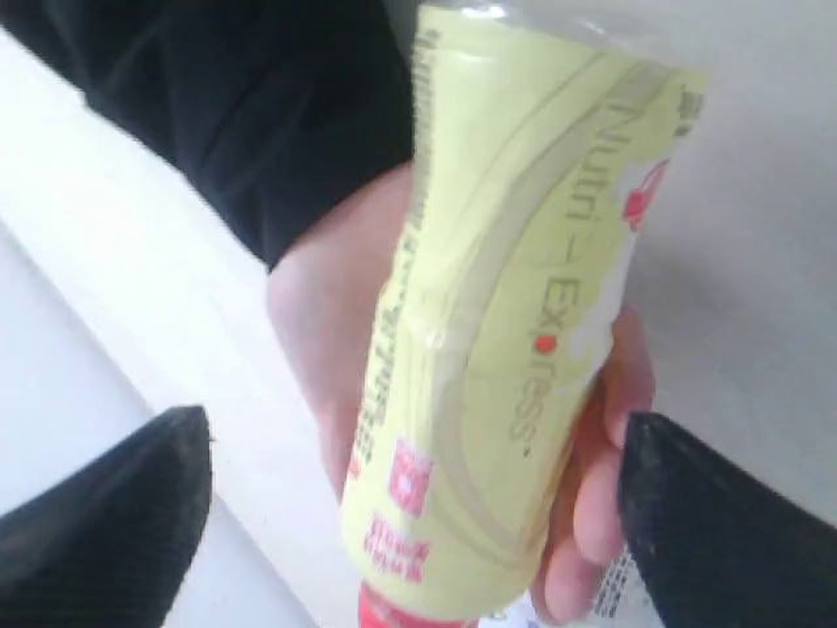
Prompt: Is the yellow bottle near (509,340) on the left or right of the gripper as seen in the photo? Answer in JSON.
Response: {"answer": "right"}

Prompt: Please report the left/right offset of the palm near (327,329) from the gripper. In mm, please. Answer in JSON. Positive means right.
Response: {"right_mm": -30}

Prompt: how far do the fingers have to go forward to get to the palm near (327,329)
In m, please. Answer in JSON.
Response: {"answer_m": 0.086}

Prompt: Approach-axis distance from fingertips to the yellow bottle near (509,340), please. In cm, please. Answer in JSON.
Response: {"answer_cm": 2.5}

